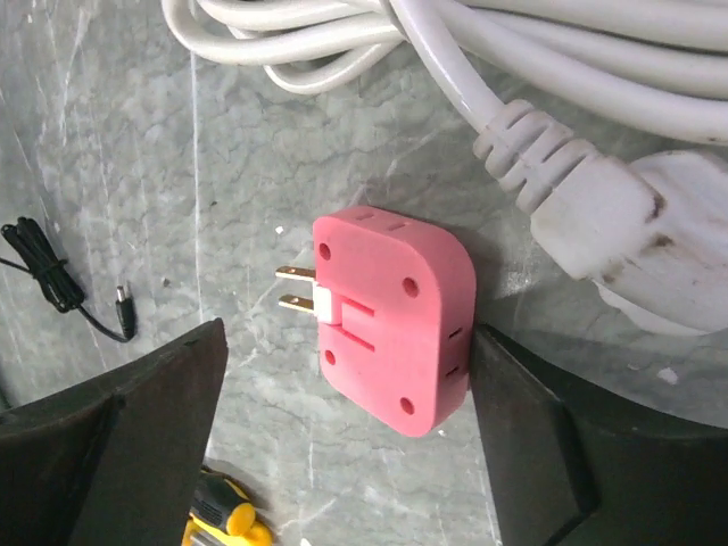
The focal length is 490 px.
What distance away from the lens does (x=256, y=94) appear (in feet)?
0.564

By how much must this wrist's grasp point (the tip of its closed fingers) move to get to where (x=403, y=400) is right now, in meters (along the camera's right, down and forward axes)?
(0.017, 0.021, 0.001)

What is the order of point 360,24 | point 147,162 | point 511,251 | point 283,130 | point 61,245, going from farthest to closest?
1. point 61,245
2. point 147,162
3. point 283,130
4. point 511,251
5. point 360,24

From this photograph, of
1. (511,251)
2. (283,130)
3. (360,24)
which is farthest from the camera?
(283,130)

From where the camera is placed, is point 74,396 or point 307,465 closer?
point 74,396

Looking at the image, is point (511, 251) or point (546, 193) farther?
point (511, 251)

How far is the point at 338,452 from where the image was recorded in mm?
219

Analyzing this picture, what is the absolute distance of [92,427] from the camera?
77 mm

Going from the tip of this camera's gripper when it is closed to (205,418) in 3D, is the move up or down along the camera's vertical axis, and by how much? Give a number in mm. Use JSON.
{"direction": "down", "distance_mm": 20}

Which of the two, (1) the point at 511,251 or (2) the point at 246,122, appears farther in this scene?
(2) the point at 246,122

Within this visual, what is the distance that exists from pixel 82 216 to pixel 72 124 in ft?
0.179

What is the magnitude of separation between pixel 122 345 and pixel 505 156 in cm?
29.9

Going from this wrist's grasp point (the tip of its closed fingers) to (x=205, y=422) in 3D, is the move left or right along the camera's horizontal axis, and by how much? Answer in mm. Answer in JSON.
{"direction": "left", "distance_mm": 37}

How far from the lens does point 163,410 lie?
10.4 centimetres

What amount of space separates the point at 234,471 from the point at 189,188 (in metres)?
0.168

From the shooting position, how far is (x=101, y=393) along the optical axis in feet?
0.295

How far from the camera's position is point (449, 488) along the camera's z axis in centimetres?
18.6

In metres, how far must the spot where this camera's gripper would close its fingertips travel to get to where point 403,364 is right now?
0.019

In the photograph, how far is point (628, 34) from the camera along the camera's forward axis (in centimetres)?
9.2

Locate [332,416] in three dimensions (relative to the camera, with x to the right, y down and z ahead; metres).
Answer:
(-0.013, 0.062, 0.212)

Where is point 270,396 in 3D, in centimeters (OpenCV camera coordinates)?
(-4.5, 5.9, 23.5)

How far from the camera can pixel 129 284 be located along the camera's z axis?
0.281 meters

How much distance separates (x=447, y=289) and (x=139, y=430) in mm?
77

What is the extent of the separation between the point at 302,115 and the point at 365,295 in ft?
0.212

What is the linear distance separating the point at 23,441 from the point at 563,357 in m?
0.126

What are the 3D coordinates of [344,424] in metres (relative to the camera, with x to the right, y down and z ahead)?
(-0.008, 0.064, 0.210)

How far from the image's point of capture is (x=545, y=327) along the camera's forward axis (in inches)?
5.48
